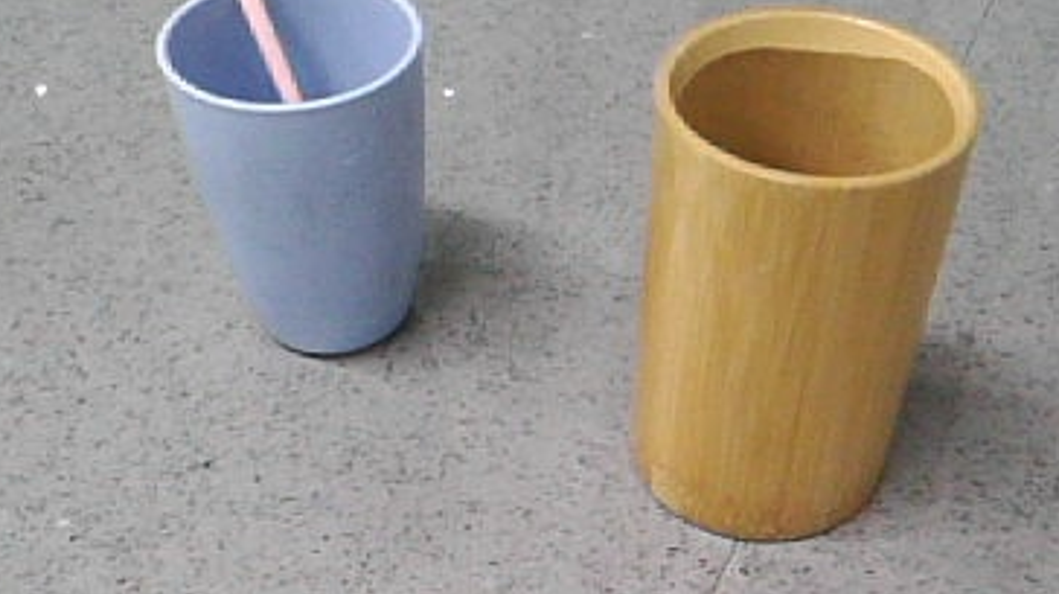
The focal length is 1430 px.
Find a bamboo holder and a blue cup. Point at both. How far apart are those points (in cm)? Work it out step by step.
Bamboo holder: pixel (813, 129), depth ~ 40.7 cm
Blue cup: pixel (309, 181), depth ~ 42.2 cm
Gap across the image ~ 14.6 cm
Depth gap = 42.2 - 40.7 = 1.5 cm
Total distance = sqrt(gap across the image**2 + depth gap**2) = sqrt(14.6**2 + 1.5**2) = 14.7 cm
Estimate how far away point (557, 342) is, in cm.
49.5
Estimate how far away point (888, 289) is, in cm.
36.5
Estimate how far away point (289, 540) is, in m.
0.43
